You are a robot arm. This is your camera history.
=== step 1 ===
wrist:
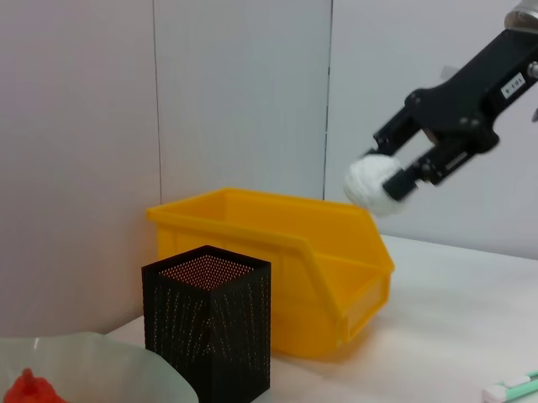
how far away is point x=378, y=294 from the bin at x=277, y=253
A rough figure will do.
~13 cm
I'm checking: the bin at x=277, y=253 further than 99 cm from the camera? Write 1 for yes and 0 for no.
0
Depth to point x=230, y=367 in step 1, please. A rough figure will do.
~38 cm
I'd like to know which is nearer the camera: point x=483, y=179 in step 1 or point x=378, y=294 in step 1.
point x=378, y=294 in step 1
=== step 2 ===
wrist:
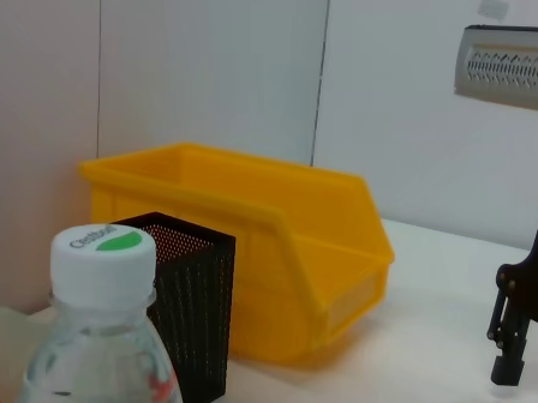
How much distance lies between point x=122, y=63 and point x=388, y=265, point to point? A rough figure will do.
~28 cm
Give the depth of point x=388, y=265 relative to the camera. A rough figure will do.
~59 cm
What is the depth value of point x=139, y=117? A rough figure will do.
~66 cm
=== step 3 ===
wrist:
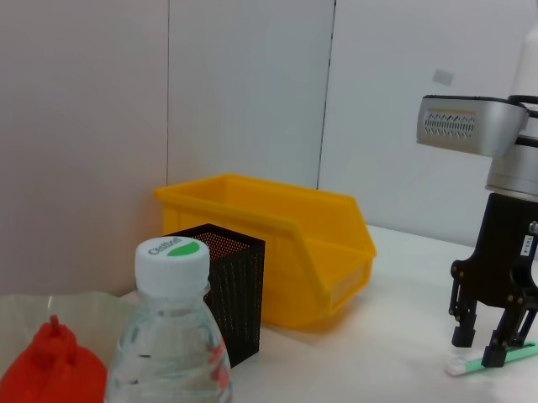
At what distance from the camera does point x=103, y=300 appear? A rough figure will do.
~45 cm
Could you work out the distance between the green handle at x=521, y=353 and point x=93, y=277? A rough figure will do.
~44 cm
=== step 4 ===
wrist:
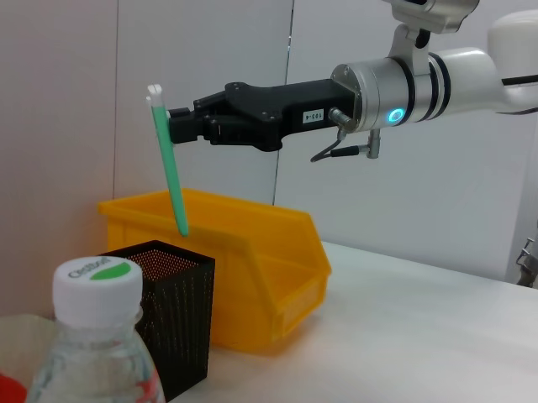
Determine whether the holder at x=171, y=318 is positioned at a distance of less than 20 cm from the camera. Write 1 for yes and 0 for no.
0
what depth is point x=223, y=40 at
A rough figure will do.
~73 cm
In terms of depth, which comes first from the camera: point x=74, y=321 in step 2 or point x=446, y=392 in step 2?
point x=74, y=321 in step 2
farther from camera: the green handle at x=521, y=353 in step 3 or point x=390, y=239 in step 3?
point x=390, y=239 in step 3
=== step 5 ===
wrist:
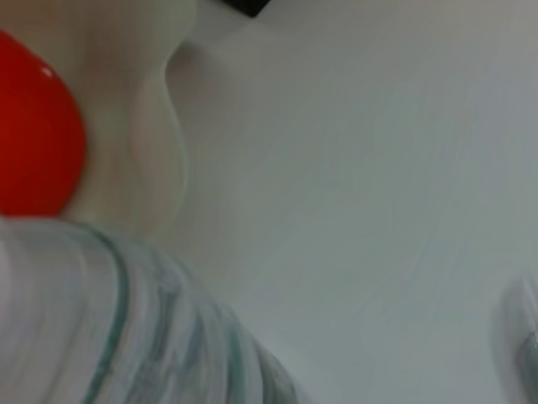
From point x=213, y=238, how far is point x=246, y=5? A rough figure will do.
~9 cm
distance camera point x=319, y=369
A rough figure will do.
~24 cm
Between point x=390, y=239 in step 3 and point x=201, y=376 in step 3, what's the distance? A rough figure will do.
~67 cm
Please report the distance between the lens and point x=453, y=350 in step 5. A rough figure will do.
~24 cm
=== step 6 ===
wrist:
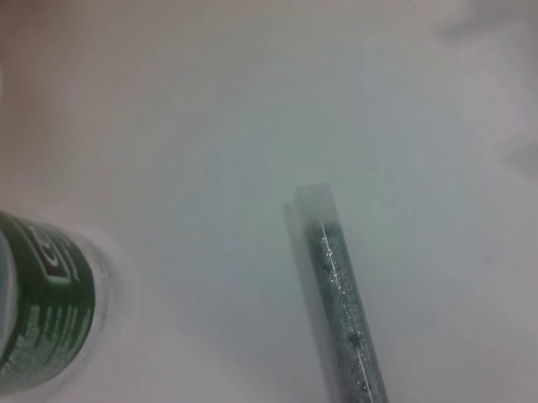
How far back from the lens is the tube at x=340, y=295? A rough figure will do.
~20 cm
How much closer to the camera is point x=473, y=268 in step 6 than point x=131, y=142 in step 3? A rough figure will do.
36 cm
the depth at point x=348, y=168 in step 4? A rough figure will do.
~88 cm
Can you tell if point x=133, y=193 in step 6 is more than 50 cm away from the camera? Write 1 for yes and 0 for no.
0
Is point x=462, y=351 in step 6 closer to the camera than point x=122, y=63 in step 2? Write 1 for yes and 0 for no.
1
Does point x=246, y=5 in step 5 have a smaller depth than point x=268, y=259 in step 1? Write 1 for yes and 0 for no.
1
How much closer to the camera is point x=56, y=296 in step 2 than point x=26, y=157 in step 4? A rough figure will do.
26 cm
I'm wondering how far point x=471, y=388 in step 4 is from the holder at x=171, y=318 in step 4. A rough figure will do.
~29 cm
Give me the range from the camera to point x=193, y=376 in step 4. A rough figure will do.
~43 cm
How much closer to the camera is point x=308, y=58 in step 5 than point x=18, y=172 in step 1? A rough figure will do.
13 cm
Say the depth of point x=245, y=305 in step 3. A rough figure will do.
~45 cm
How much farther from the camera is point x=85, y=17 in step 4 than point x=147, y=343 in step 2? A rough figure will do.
28 cm
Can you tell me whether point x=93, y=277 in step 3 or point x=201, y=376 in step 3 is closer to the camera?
point x=201, y=376 in step 3
